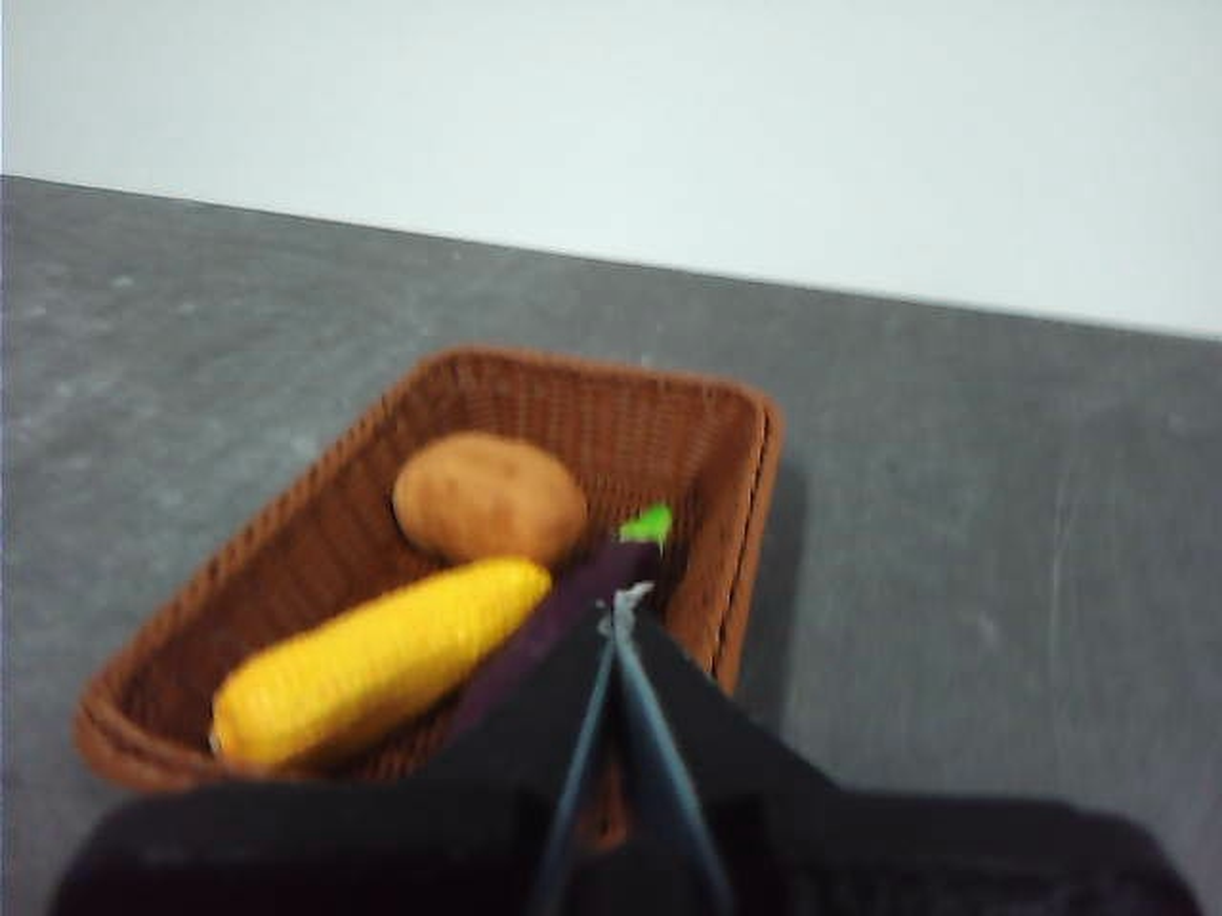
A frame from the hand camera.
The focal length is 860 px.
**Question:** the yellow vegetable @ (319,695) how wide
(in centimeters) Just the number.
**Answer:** 4.3

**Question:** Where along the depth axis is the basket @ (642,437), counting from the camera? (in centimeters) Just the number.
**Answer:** 45.9

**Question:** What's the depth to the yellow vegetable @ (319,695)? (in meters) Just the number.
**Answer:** 0.278

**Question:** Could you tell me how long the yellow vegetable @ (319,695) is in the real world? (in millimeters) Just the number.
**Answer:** 127

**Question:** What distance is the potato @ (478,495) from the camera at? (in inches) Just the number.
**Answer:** 14.0

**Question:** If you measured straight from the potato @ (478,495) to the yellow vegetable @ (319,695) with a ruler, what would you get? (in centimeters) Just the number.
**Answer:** 10.5

